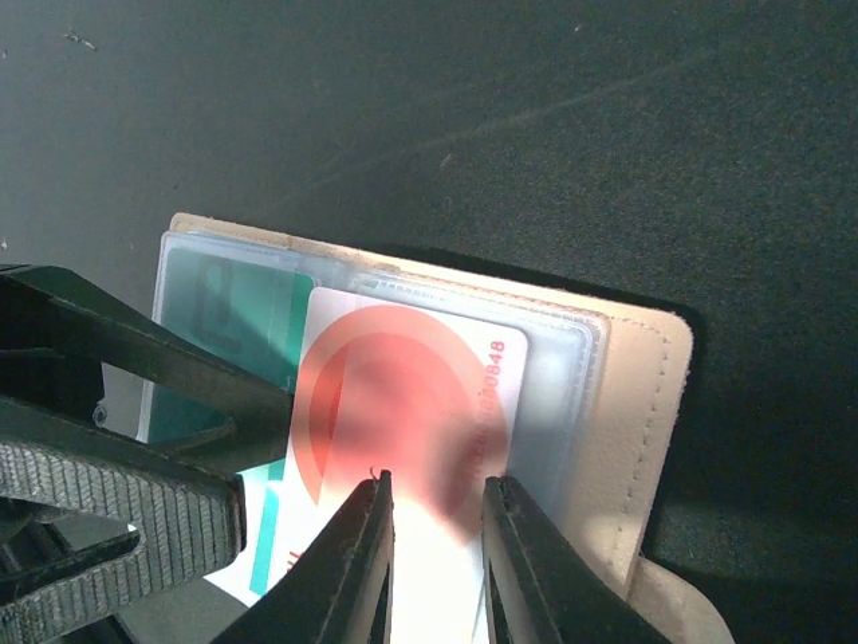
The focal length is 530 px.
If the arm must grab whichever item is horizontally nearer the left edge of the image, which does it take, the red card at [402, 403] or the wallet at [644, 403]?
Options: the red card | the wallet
the red card
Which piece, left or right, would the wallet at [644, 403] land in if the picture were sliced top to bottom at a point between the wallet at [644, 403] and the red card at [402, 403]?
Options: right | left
right
